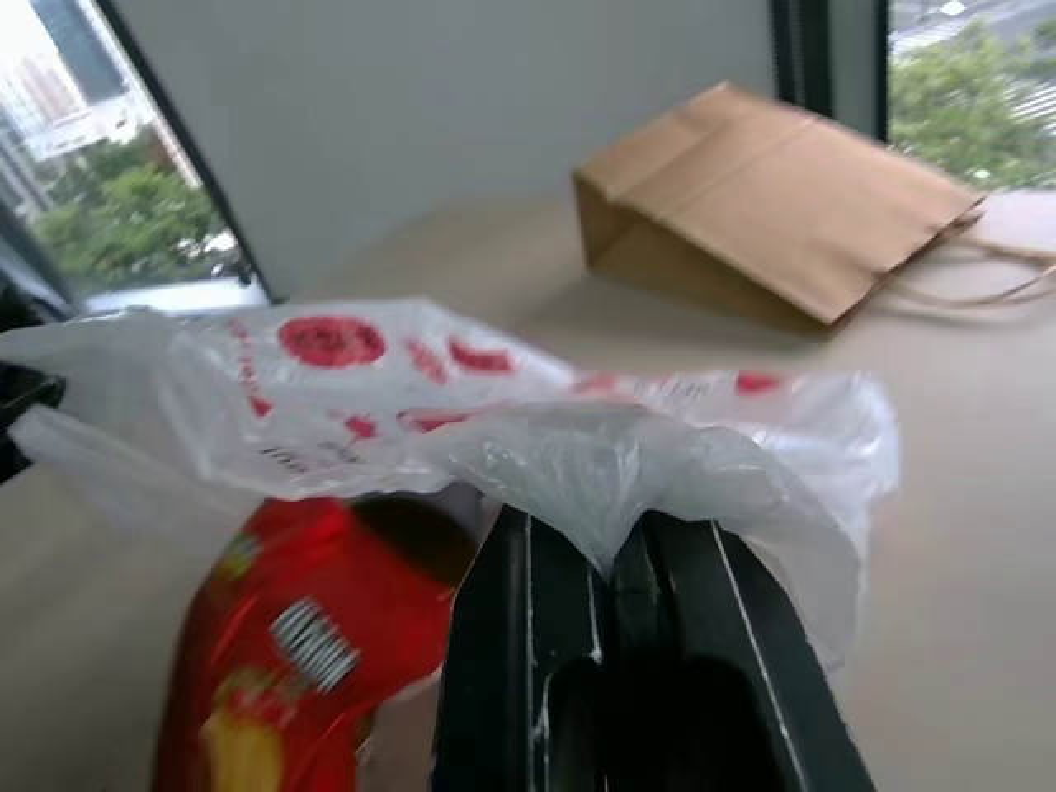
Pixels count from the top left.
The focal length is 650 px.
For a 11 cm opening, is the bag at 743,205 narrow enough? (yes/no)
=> no
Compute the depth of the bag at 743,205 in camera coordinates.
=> 43.5 cm from the camera.
